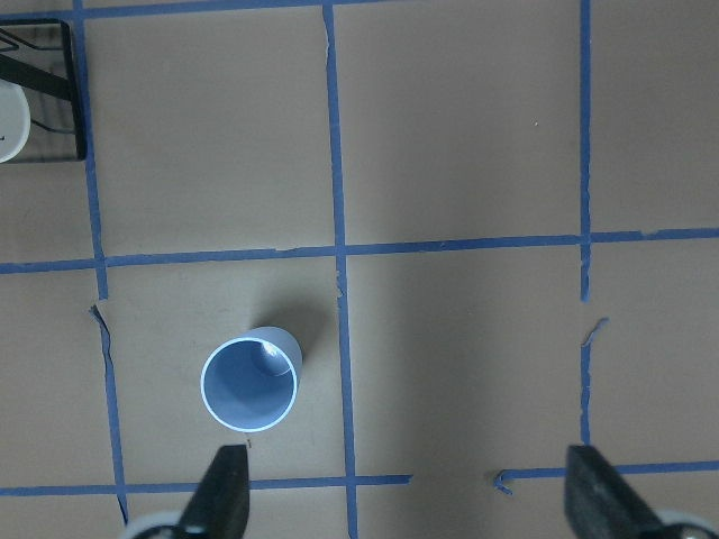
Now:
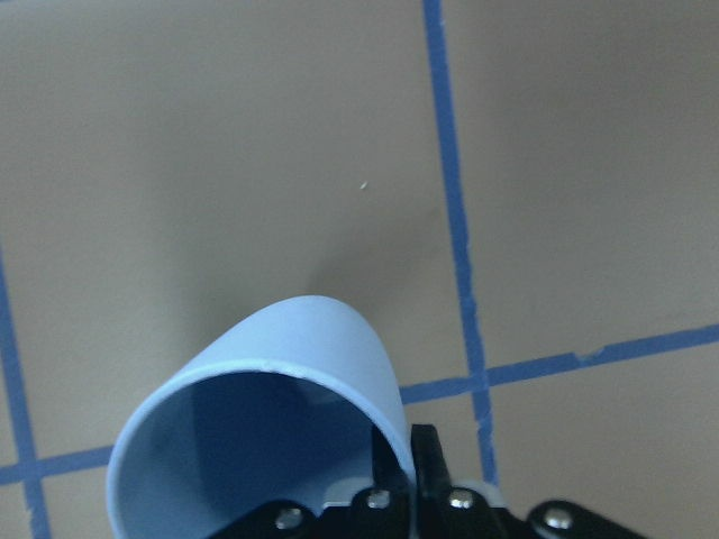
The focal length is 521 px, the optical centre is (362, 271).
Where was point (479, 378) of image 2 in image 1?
[585, 237]
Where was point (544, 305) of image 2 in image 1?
[628, 202]
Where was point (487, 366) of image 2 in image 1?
[591, 231]
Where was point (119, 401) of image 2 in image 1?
[392, 221]
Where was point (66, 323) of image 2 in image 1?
[372, 175]
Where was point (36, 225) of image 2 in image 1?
[365, 121]
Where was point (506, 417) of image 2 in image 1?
[597, 261]
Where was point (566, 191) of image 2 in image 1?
[651, 140]
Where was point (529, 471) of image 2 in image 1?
[605, 293]
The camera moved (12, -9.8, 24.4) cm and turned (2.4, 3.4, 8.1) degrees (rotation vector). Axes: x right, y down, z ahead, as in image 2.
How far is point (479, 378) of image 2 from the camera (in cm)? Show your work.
Match in image 1: (585, 237)
Lens distortion: small
Corrected for the turn = (585, 237) rotated by (-2.4, -3.4, -8.1) degrees = (544, 231)
Parallax in y = 231 - 378 = -147 px
Pixels from centre = 231 - 271 = -40 px
Depth = (focal length · move down - pixels from centre · move ahead) / parallax = (521 · (-9.8) - (-40) · 24.4) / (-147) = (-5105.8 - (-976)) / (-147) = -4129.8 / (-147) = 28.1 cm
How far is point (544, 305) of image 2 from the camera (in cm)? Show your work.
Match in image 1: (628, 202)
Lens distortion: small
Corrected for the turn = (628, 202) rotated by (-2.4, -3.4, -8.1) degrees = (578, 192)
Parallax in y = 192 - 305 = -113 px
Pixels from centre = 192 - 271 = -79 px
Depth = (focal length · move down - pixels from centre · move ahead) / parallax = (521 · (-9.8) - (-79) · 24.4) / (-113) = (-5105.8 - (-1927.6)) / (-113) = -3178.2 / (-113) = 28.1 cm
